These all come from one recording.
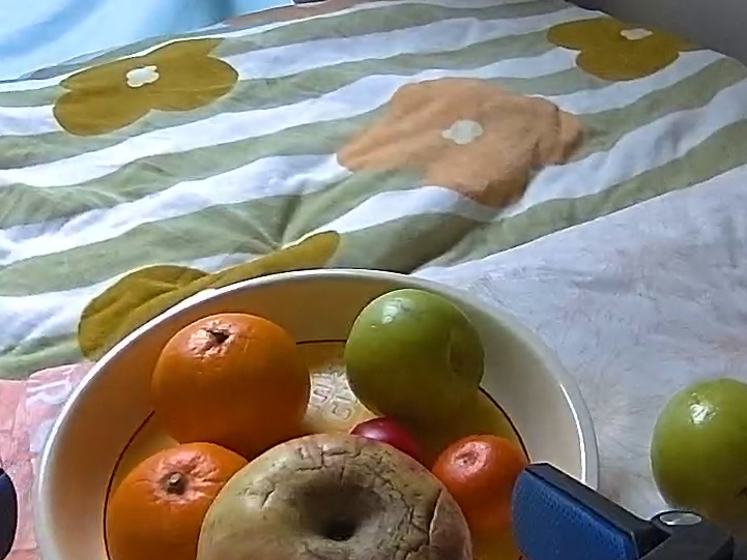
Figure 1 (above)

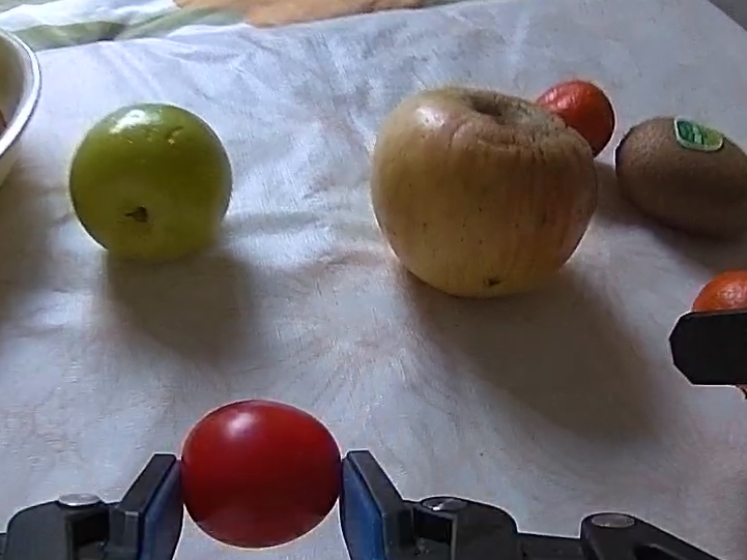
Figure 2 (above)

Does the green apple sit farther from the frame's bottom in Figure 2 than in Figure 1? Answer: yes
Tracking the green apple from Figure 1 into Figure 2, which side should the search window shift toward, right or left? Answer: left
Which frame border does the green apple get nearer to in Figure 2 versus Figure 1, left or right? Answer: left
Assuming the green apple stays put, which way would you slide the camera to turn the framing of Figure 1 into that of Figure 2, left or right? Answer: right
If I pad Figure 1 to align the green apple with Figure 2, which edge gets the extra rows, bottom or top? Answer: bottom
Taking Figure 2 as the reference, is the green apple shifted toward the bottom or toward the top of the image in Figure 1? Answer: toward the bottom
